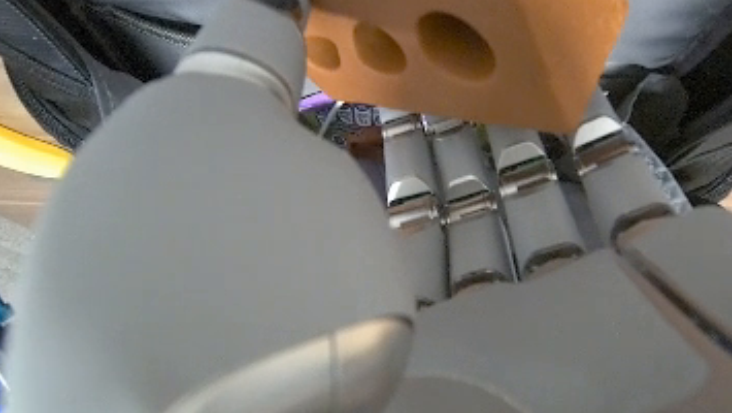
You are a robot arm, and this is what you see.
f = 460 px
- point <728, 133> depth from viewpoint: 181 mm
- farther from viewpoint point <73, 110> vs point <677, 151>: point <73, 110>
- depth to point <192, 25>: 231 mm
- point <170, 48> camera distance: 242 mm
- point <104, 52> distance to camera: 254 mm
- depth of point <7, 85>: 444 mm
